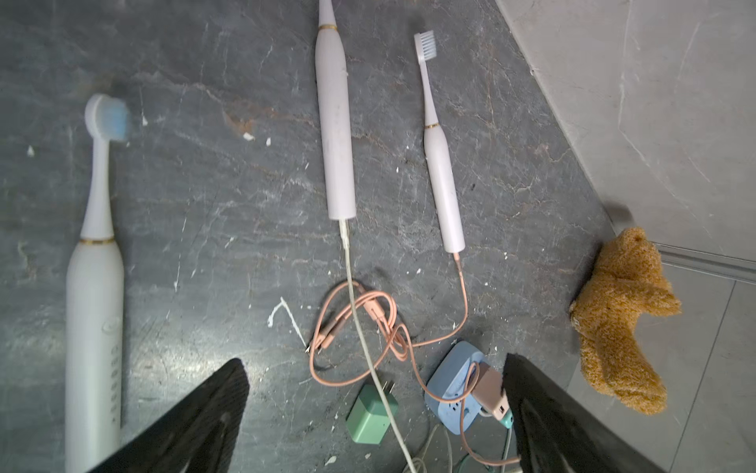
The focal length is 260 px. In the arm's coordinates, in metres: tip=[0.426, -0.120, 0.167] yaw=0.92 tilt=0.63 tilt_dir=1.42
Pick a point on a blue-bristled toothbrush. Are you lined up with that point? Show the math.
Blue-bristled toothbrush: at (94, 294)
Spot straight below the gripper: (278, 260)
Error right in the picture ≈ -0.106 m
Error up in the picture ≈ 0.004 m
Picture right, in the arm's axes = (cos(yaw), sin(yaw)) = (cos(0.92), sin(0.92)) = (0.606, 0.796)
Picture up, in the arm's axes = (-sin(yaw), cos(yaw)) = (-0.796, 0.606)
Move = error right · picture right + error up · picture up = -0.106 · (0.606, 0.796) + 0.004 · (-0.796, 0.606) = (-0.067, -0.082) m
Target = tip + move = (0.426, -0.120) + (-0.067, -0.082) = (0.359, -0.202) m
Distance to move = √((-0.067)² + (-0.082)²) = 0.106 m
Lined up (within 0.02 m)? 0.106 ≥ 0.02, so no
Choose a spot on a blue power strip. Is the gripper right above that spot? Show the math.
Blue power strip: at (448, 393)
Spot straight below the gripper: (278, 260)
Error right in the picture ≈ 0.186 m
Error up in the picture ≈ -0.189 m
Picture right, in the arm's axes = (cos(yaw), sin(yaw)) = (cos(0.92), sin(0.92)) = (0.606, 0.796)
Picture up, in the arm's axes = (-sin(yaw), cos(yaw)) = (-0.796, 0.606)
Move = error right · picture right + error up · picture up = 0.186 · (0.606, 0.796) + (-0.189) · (-0.796, 0.606) = (0.263, 0.034) m
Target = tip + move = (0.426, -0.120) + (0.263, 0.034) = (0.689, -0.086) m
Distance to move = √(0.263² + 0.034²) = 0.265 m
Lined up (within 0.02 m)? 0.265 ≥ 0.02, so no
